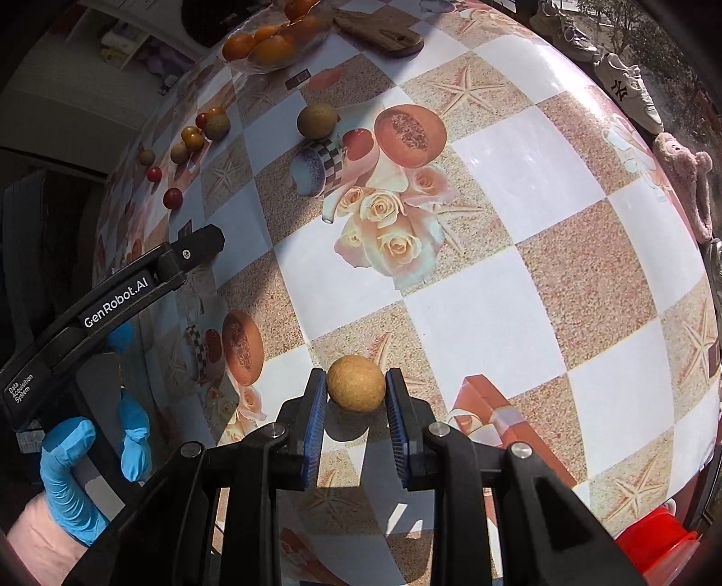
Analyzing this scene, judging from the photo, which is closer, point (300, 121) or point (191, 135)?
point (300, 121)

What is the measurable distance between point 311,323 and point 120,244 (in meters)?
0.40

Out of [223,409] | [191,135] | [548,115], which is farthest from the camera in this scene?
[191,135]

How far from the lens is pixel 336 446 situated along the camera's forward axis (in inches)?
5.83

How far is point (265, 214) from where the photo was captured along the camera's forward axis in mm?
178

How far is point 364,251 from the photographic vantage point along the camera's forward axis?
0.15 metres

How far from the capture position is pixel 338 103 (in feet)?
0.53

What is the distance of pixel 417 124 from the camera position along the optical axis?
0.14m

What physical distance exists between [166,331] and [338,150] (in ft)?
0.74

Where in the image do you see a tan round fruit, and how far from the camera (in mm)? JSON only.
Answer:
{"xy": [356, 382], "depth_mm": 107}

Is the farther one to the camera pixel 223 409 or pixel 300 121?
pixel 223 409

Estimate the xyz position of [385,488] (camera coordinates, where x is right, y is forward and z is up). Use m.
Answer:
(0.018, 0.134, -0.104)

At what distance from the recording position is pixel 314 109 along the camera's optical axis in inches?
5.52

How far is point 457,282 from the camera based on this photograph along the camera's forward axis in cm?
12.6

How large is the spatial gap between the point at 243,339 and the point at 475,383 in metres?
0.15

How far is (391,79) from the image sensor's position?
0.473 ft

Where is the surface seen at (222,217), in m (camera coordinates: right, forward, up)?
(-0.107, 0.199, 0.074)

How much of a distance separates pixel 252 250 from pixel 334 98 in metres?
0.13
